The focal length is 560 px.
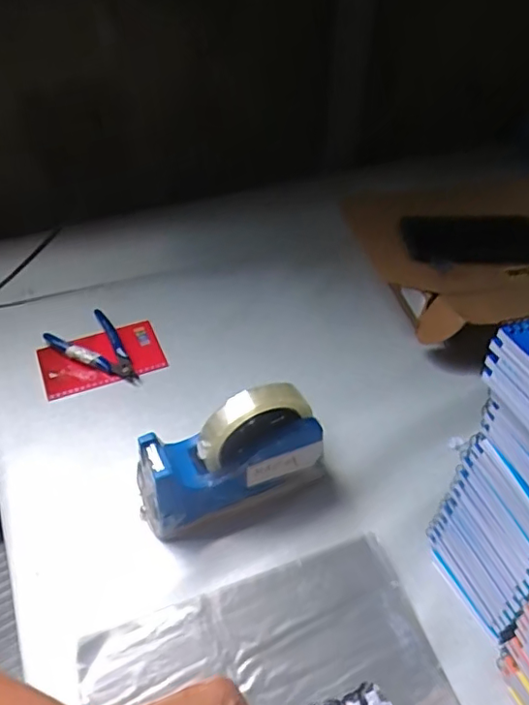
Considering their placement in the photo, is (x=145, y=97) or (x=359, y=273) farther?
(x=145, y=97)

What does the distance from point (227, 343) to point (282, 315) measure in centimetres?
7.5

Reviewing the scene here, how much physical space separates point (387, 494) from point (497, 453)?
15.7 centimetres

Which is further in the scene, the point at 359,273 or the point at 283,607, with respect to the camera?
the point at 359,273

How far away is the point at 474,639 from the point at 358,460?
6.95 inches

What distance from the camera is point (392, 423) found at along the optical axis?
1.902 feet

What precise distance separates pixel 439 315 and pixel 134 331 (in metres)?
0.347

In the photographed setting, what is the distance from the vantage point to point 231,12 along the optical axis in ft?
2.406

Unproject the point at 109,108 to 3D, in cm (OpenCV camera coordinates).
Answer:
(-23.8, -37.5, 86.5)

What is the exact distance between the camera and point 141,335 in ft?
2.137

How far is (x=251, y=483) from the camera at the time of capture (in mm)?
487

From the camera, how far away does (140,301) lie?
0.691 metres

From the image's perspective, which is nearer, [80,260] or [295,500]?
[295,500]

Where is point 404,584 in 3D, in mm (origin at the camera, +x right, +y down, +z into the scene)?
(115, 190, 460)

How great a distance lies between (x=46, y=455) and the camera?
1.811 feet

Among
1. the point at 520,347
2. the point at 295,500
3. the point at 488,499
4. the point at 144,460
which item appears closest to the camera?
the point at 520,347

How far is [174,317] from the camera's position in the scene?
67.4 cm

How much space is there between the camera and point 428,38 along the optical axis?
3.011 feet

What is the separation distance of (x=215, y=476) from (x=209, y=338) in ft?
0.692

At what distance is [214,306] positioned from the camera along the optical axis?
67.3cm

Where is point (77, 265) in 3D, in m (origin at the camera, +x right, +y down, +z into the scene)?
(-0.232, -0.108, 0.700)

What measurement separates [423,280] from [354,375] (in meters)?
0.144

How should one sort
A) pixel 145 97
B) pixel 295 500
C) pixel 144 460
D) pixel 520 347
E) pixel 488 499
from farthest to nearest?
1. pixel 145 97
2. pixel 295 500
3. pixel 144 460
4. pixel 488 499
5. pixel 520 347
